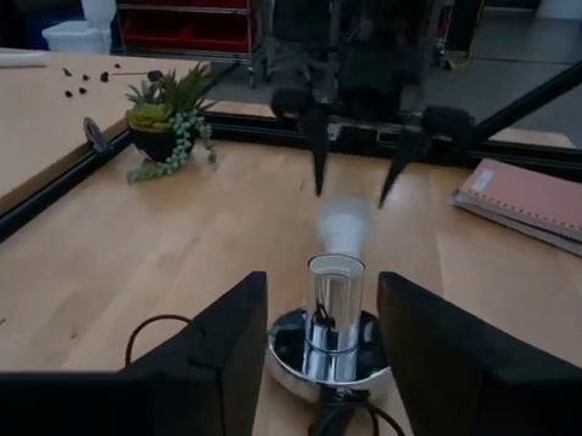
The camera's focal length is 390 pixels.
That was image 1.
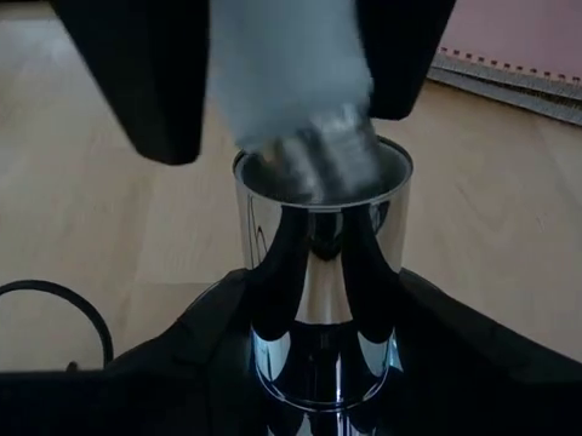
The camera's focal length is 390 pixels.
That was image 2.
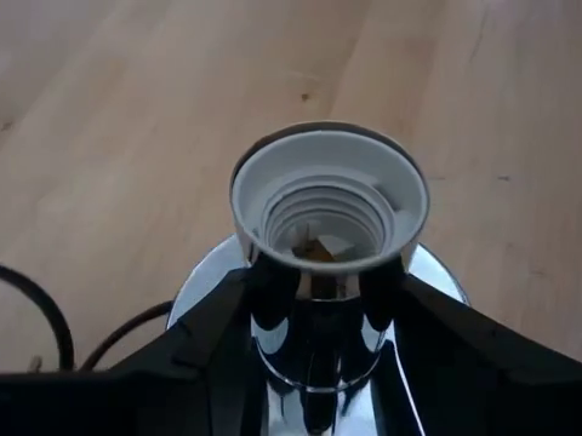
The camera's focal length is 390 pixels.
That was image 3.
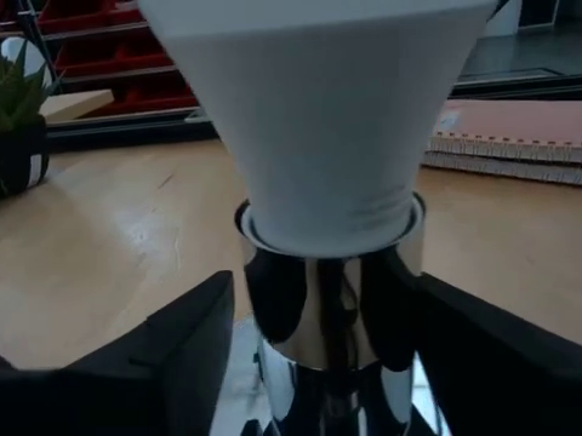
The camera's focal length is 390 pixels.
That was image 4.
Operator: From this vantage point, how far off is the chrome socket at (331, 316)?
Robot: 3.0 inches
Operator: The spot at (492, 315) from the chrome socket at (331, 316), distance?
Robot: 1.3 inches
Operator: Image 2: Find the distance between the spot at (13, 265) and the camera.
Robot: 8.7 inches
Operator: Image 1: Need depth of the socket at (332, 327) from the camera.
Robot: 10.9 inches
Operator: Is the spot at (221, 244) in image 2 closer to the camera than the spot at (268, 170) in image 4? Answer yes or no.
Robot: no
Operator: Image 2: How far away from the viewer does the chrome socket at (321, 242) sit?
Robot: 3.2 inches
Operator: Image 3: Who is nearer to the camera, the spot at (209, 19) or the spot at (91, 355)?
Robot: the spot at (91, 355)
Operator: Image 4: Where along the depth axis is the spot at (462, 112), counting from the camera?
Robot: 12.5 inches
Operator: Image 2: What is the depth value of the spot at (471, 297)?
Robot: 8.2 inches
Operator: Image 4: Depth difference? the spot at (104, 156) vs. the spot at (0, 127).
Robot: 4.2 inches
